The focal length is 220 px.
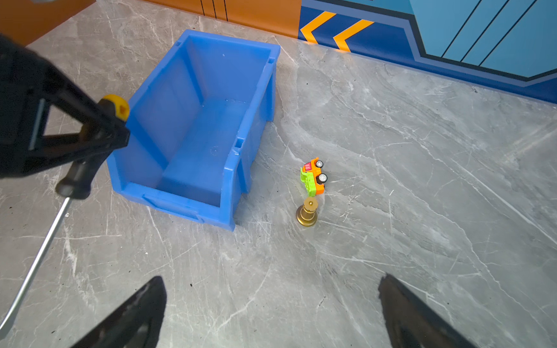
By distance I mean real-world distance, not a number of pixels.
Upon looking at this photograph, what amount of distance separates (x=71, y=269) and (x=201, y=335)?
0.18m

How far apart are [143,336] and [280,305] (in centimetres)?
20.7

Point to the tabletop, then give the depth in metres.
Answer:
[421,183], 0.341 metres

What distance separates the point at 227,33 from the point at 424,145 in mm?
486

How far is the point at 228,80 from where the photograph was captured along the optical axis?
1.201 ft

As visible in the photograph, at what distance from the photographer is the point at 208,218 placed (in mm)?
248

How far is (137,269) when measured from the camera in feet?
0.90

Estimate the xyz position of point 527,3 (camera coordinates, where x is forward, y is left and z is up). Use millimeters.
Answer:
(357, -415, 268)

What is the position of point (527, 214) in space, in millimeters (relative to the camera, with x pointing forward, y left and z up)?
(322, -358, -54)

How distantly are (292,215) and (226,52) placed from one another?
25.1cm

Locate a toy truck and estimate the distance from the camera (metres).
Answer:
[313, 177], 0.312 metres

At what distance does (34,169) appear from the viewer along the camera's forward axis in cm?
12.8

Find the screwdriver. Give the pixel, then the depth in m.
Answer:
(73, 180), 0.168 m

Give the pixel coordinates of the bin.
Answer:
[228, 190]

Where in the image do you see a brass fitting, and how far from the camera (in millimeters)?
(308,213), 288 millimeters

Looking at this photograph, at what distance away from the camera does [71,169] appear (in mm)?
169

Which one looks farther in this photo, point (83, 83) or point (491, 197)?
point (83, 83)

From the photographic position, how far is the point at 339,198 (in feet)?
1.07

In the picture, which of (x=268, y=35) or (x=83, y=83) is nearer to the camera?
(x=83, y=83)

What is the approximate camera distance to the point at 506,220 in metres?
0.32

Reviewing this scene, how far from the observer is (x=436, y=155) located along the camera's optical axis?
36.5 centimetres

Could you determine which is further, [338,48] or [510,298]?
[338,48]
